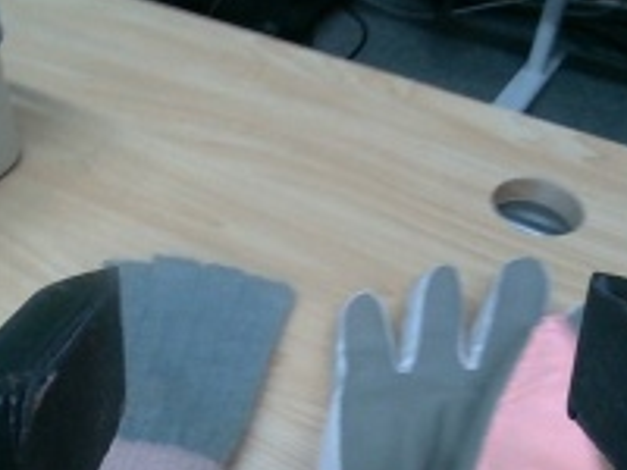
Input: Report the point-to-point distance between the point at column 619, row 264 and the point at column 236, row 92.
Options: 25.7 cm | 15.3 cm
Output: 25.7 cm
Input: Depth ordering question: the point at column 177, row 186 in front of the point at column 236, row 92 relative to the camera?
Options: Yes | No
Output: Yes
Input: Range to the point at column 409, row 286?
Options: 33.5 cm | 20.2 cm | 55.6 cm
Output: 33.5 cm
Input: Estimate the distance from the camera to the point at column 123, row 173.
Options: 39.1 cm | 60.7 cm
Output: 39.1 cm
